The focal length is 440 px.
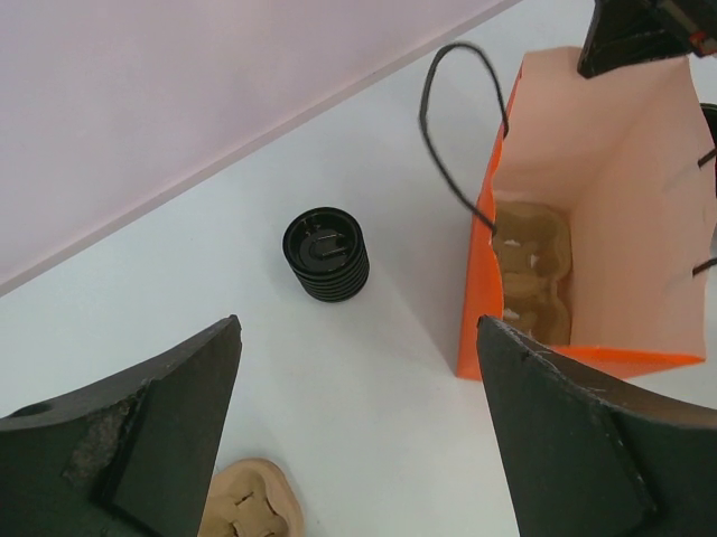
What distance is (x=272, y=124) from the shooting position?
0.681 metres

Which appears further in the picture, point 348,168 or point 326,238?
point 348,168

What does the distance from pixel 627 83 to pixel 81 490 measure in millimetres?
398

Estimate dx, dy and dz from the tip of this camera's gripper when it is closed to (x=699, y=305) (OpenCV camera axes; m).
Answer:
(0.213, 0.004, 0.121)

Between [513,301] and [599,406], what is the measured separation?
1.418ft

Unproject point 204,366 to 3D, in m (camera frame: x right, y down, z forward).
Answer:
(-0.041, 0.025, 0.114)

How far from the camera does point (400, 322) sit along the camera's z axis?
1.751 ft

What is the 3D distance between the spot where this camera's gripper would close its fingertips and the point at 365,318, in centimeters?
39.4

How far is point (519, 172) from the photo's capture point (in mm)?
459

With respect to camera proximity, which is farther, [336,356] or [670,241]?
[336,356]

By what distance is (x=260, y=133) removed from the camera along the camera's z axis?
0.681 m

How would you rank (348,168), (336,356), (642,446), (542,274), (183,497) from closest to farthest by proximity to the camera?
1. (642,446)
2. (183,497)
3. (542,274)
4. (336,356)
5. (348,168)

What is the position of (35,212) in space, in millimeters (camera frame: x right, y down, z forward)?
(-441, -81, 584)

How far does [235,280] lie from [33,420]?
1.758ft

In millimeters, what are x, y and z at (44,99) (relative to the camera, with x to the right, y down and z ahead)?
(-354, -193, 482)

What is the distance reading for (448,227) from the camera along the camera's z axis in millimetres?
572

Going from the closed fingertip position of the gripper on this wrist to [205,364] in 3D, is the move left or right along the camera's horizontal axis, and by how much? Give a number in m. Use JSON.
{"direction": "left", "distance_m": 0.040}

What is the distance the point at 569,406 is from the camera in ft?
0.273

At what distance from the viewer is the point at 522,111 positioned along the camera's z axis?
0.372 meters

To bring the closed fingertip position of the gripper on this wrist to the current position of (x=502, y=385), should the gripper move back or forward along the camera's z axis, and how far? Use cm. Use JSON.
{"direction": "back", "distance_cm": 2.7}

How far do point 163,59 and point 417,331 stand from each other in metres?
0.444

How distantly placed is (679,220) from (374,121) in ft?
1.485

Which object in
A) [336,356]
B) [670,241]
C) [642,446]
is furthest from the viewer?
[336,356]

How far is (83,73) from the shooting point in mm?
483

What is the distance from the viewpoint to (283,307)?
22.14 inches

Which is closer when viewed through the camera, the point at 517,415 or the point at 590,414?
the point at 590,414

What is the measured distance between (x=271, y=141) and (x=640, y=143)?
0.497m
